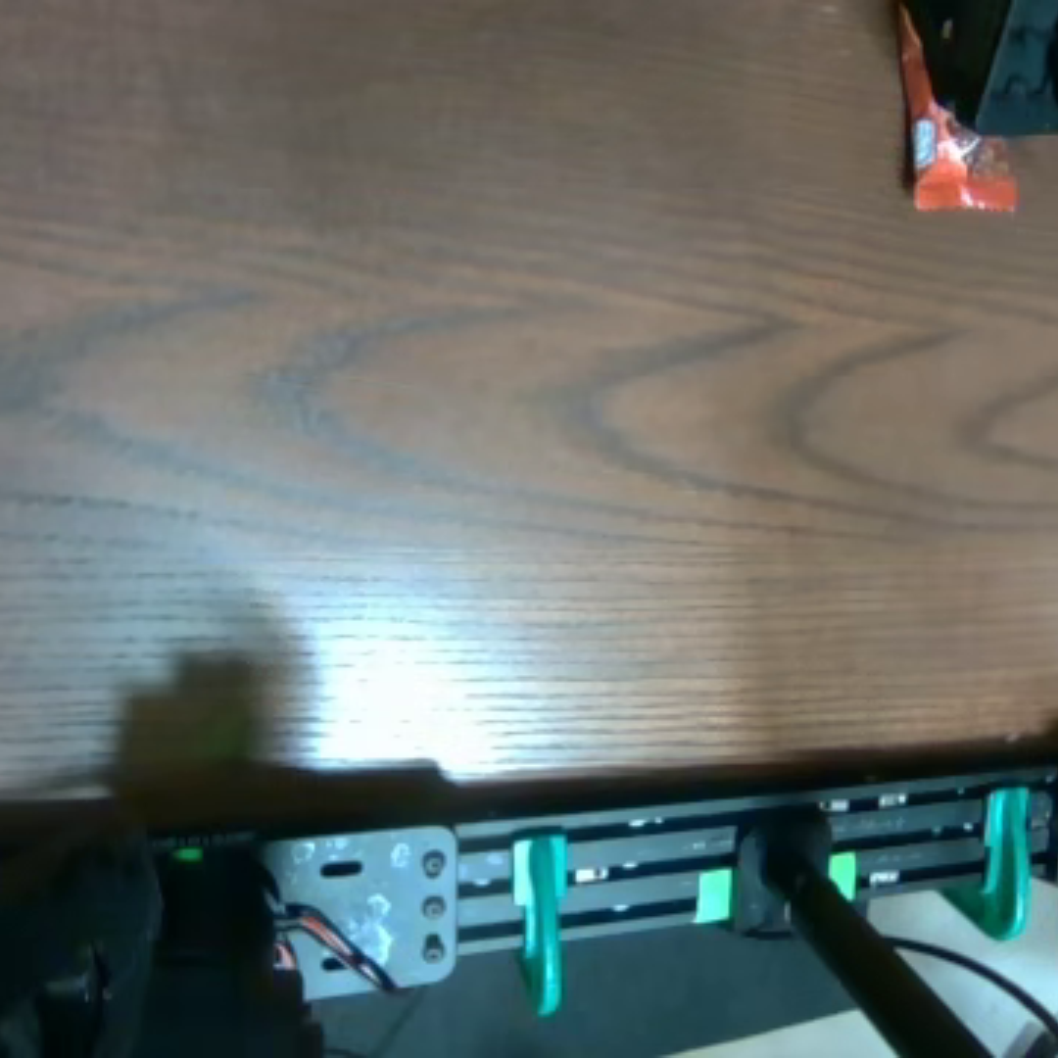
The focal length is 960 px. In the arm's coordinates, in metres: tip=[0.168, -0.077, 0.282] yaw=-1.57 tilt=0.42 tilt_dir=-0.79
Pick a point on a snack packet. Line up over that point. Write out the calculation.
Snack packet: at (959, 160)
Going straight down, the gripper lands at: (375, 498)
Offset right in the picture ≈ 0.245 m
Offset up in the picture ≈ 0.142 m
Picture right, in the arm's axes = (cos(yaw), sin(yaw)) = (cos(-1.57), sin(-1.57)) = (0.001, -1.000)
Picture up, in the arm's axes = (-sin(yaw), cos(yaw)) = (1.000, 0.001)
Move = offset right × picture right + offset up × picture up = 0.245 × (0.001, -1.000) + 0.142 × (1.000, 0.001) = (0.142, -0.245) m
New position = tip + move = (0.168, -0.077) + (0.142, -0.245) = (0.310, -0.322) m
Distance to move = √(0.142² + (-0.245)²) = 0.283 m
Lined up before moving (within 0.02 m)? 0.283 ≥ 0.02, so no
